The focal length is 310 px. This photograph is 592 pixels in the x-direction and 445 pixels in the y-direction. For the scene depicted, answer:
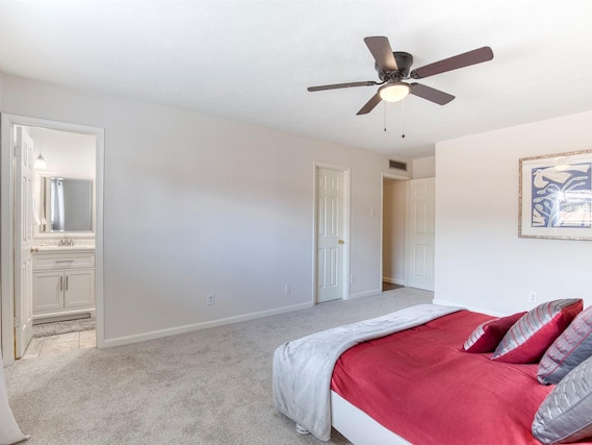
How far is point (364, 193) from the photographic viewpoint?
498cm

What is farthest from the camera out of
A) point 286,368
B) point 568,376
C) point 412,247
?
point 412,247

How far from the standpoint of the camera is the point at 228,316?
3658mm

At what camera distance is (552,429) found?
96cm

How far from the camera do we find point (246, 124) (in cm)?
377

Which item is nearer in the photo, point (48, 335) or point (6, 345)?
point (6, 345)

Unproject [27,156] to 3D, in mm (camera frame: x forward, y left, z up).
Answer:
(3009, 2558, 627)

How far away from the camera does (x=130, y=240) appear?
311cm

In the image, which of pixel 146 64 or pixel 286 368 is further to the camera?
pixel 146 64

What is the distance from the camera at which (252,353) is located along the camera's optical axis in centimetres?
283

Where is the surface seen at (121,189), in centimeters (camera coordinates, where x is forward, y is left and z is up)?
(306, 171, 33)

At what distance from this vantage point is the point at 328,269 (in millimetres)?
4658

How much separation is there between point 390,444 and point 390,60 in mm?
2028

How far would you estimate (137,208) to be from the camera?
10.3ft

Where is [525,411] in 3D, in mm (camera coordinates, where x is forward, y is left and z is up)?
(1111, -859, -702)

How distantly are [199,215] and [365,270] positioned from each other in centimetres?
286

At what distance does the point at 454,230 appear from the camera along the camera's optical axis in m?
4.30

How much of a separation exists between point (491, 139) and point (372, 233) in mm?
2159

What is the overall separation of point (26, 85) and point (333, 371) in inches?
132

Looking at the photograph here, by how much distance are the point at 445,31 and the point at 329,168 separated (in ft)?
9.14

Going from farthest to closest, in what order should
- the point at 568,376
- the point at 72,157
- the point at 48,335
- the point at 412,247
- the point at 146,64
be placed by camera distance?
the point at 412,247 > the point at 72,157 > the point at 48,335 > the point at 146,64 > the point at 568,376

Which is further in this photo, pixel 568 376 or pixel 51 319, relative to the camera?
pixel 51 319

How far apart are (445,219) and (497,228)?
69 cm
